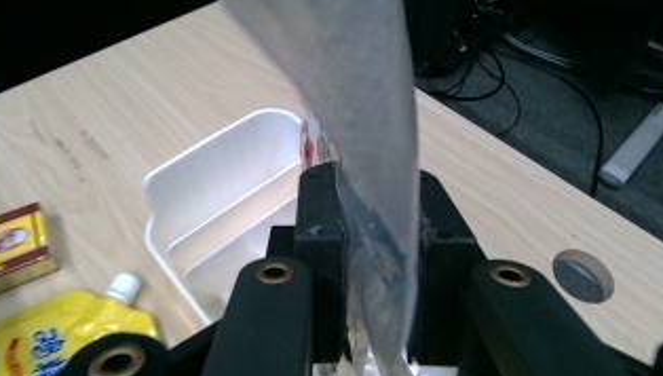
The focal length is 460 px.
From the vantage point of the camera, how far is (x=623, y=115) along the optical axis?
1.529 metres

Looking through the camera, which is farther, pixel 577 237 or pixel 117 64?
pixel 117 64

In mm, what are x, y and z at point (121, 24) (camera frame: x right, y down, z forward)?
(-477, -372, 1008)

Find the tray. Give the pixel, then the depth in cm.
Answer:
[220, 176], 36.5 cm

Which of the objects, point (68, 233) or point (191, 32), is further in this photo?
point (191, 32)

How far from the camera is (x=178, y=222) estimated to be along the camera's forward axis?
0.356 m

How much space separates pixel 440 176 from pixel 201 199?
9.00 inches

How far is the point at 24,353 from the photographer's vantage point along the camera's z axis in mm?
317

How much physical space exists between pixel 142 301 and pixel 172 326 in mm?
34

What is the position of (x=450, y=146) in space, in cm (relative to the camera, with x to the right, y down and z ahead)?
(12.3, -4.3, 47.7)

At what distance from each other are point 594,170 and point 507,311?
1.520 meters

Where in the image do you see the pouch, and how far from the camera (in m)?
[7,358], 0.314 m

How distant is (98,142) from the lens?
45.4cm

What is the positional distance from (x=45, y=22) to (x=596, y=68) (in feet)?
4.991

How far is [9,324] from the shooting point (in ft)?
1.074

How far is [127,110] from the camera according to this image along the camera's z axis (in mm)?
483

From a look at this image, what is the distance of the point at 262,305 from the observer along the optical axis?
0.062m

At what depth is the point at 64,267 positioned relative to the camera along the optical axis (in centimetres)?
37.2

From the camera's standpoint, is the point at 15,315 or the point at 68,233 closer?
the point at 15,315

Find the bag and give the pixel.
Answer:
[347,49]
